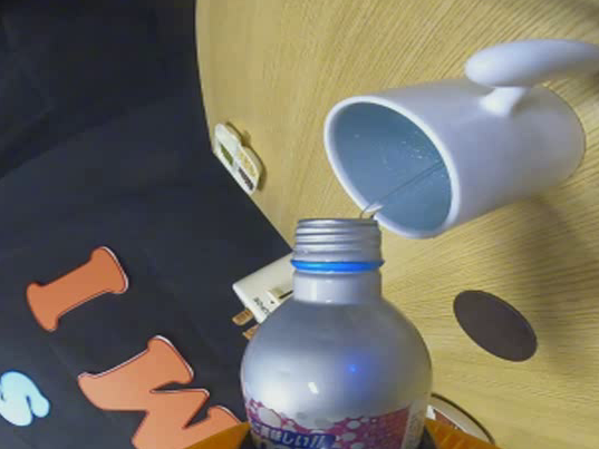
What's the camera's distance to the dark round coaster near (494, 325)? (in cm)
Around 27.8 cm.
What's the camera's distance to the white mug near (462, 145)? (in cm)
Around 11.2 cm.
What's the camera's distance to pixel (144, 291)? (in cm)
Around 75.1 cm.
What's the camera's distance to the silver bottle near (336, 373)? (in cm)
Around 8.4 cm.
What's the camera's distance to pixel (131, 319)? (in cm)
Around 73.0 cm.
What's the camera's distance to pixel (37, 160)? (in cm)
Around 77.8 cm.
Work out how far pixel (17, 277) is from the camera's viewpoint. (in cm)
That's 70.5 cm.
Calculate the distance from the dark round coaster near (494, 325) to the white mug near (462, 145). (in cm)
Around 24.2 cm.
